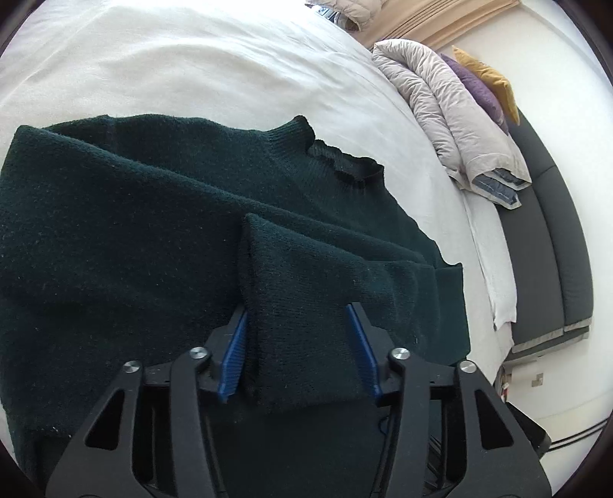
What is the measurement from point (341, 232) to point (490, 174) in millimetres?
989

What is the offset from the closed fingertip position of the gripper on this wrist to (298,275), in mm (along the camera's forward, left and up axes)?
(1, 1, 17)

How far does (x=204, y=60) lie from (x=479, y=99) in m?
1.083

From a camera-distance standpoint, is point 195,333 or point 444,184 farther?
point 444,184

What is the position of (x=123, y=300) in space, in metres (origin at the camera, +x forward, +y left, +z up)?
(0.085, 0.083, -0.027)

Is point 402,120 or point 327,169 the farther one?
point 402,120

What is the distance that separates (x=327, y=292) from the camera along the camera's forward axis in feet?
0.463

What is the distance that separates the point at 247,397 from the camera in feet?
0.340

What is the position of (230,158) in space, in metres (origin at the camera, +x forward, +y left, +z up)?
(0.149, 0.049, 0.058)

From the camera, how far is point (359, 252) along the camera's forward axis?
0.620ft

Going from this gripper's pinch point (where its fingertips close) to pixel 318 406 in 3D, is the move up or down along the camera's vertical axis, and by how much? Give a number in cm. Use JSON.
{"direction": "down", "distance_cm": 7.4}

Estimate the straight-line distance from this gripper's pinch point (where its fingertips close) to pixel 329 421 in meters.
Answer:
0.092

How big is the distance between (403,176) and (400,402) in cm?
40.9

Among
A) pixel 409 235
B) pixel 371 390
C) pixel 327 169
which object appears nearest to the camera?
pixel 371 390

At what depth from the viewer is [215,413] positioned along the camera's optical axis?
9.1cm

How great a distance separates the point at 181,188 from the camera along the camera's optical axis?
112 mm

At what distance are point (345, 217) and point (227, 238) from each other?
11.3 centimetres

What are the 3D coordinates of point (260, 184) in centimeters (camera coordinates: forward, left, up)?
(15.9, 2.8, 4.1)

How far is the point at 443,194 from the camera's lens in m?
0.570

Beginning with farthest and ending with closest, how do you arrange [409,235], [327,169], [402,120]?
1. [402,120]
2. [409,235]
3. [327,169]

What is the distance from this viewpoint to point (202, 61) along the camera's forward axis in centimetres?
17.9

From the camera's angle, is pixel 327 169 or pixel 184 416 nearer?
pixel 184 416

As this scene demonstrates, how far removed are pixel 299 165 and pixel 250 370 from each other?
157 millimetres

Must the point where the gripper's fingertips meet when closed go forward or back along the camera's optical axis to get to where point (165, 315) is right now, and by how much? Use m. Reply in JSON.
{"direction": "back", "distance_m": 0.035}

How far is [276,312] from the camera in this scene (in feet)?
0.382

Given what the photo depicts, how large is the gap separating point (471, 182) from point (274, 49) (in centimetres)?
85.9

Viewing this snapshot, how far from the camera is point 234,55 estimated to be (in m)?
0.213
